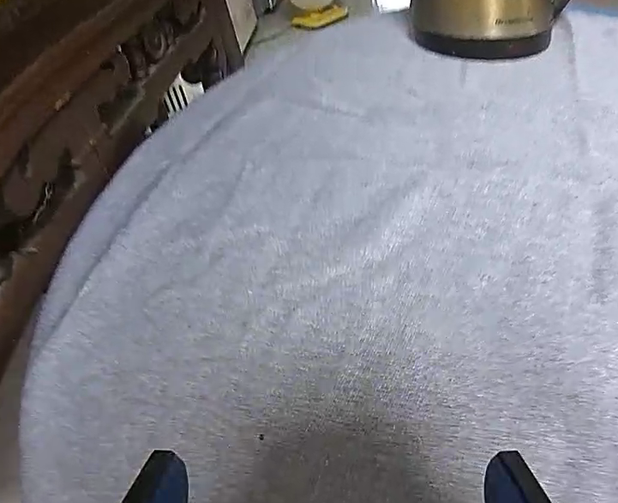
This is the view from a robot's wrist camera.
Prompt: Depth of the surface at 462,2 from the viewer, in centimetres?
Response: 47.4

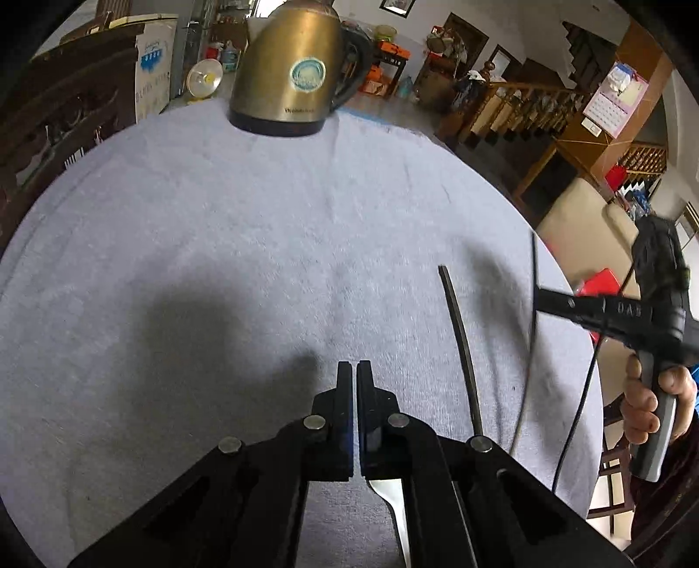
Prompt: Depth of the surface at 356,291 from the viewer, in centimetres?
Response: 22.6

